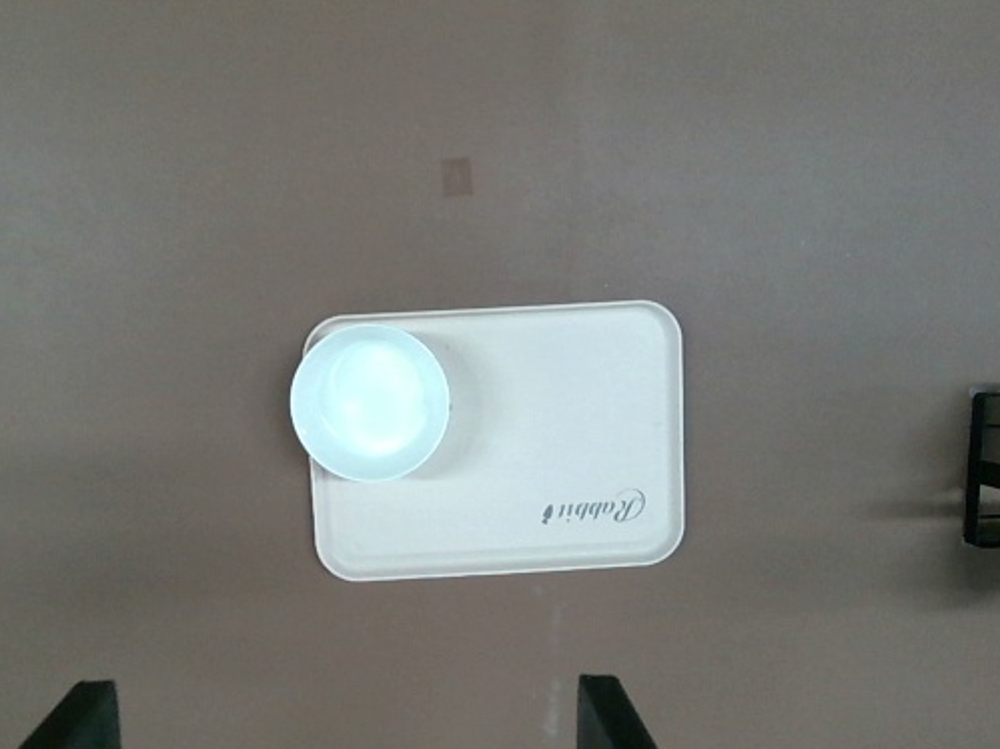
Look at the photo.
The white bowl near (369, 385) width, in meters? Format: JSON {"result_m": 0.120}
